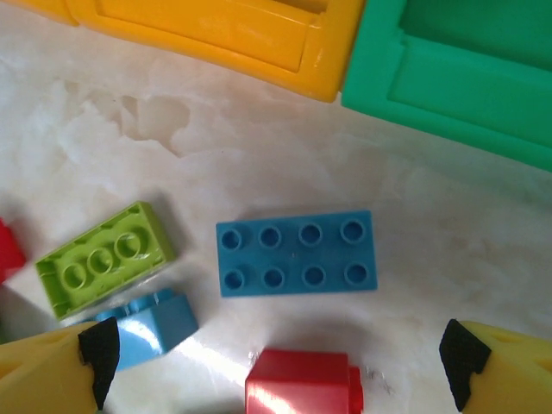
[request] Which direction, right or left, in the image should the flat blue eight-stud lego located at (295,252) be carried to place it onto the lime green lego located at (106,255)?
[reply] Left
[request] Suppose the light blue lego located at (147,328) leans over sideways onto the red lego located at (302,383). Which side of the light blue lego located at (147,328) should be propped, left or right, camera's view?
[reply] Right
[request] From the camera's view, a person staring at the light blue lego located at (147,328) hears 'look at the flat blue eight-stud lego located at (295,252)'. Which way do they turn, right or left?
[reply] Right
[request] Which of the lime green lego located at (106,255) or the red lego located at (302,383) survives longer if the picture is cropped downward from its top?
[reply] The red lego
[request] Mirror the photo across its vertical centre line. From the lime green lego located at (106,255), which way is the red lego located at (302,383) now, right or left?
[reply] Left
